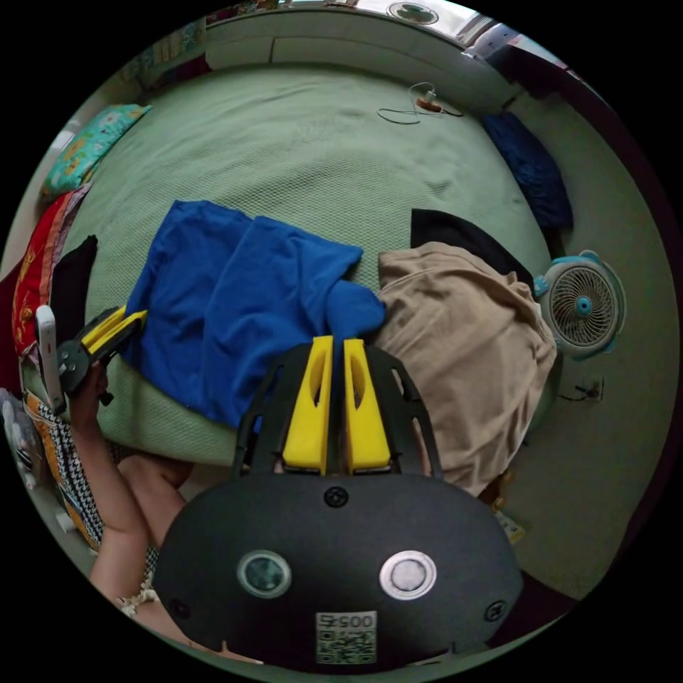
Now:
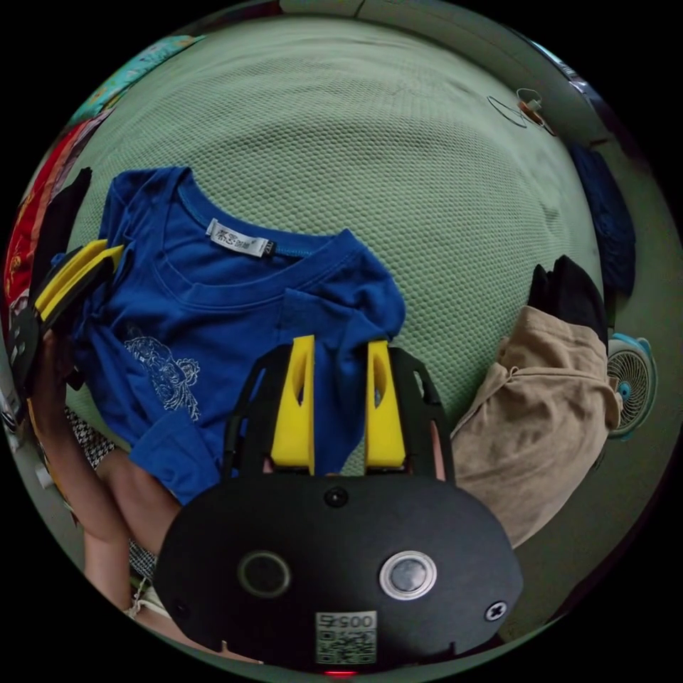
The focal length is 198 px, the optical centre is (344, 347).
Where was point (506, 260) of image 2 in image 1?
[383, 233]
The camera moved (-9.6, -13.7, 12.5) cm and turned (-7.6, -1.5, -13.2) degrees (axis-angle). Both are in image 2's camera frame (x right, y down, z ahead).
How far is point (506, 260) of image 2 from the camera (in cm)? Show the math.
Same point in image 1: (383, 233)
Lens distortion: too large to triangulate
Depth by eye ≈ 23.0 cm
